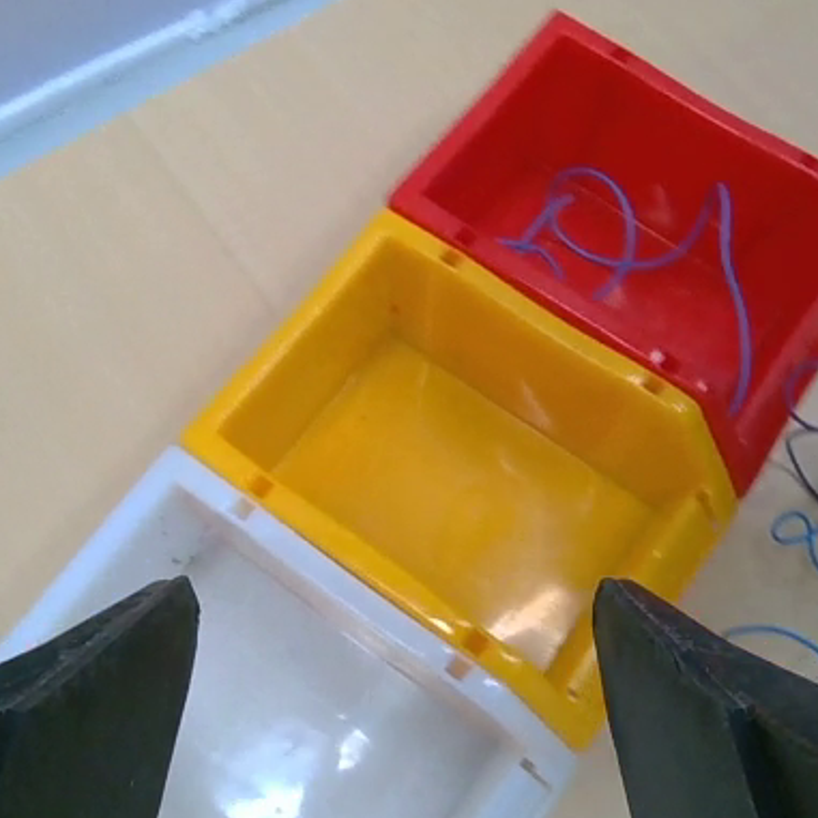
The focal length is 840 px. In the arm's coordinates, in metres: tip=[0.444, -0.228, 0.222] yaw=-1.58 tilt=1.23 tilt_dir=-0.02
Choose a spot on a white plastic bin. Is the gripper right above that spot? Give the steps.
White plastic bin: at (361, 784)
Going straight down, the gripper lands at: (402, 710)
Error right in the picture ≈ -0.016 m
Error up in the picture ≈ -0.028 m
Picture right, in the arm's axes = (cos(yaw), sin(yaw)) = (cos(-1.58), sin(-1.58)) = (-0.009, -1.000)
Picture up, in the arm's axes = (-sin(yaw), cos(yaw)) = (1.000, -0.009)
Move = error right * picture right + error up * picture up = -0.016 * (-0.009, -1.000) + (-0.028) * (1.000, -0.009) = (-0.028, 0.016) m
New position = tip + move = (0.444, -0.228) + (-0.028, 0.016) = (0.416, -0.212) m
Length of the move = sqrt((-0.028)^2 + 0.016^2) = 0.032 m
Lined up (within 0.02 m)? 0.032 >= 0.02, so no
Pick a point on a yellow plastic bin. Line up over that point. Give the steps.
Yellow plastic bin: at (486, 462)
Going straight down, the gripper lands at: (402, 710)
Error right in the picture ≈ 0.037 m
Error up in the picture ≈ 0.105 m
Picture right, in the arm's axes = (cos(yaw), sin(yaw)) = (cos(-1.58), sin(-1.58)) = (-0.009, -1.000)
Picture up, in the arm's axes = (-sin(yaw), cos(yaw)) = (1.000, -0.009)
Move = error right * picture right + error up * picture up = 0.037 * (-0.009, -1.000) + 0.105 * (1.000, -0.009) = (0.105, -0.038) m
New position = tip + move = (0.444, -0.228) + (0.105, -0.038) = (0.549, -0.266) m
Length of the move = sqrt(0.105^2 + (-0.038)^2) = 0.112 m
Lined up before the move (within 0.02 m)? 0.112 >= 0.02, so no
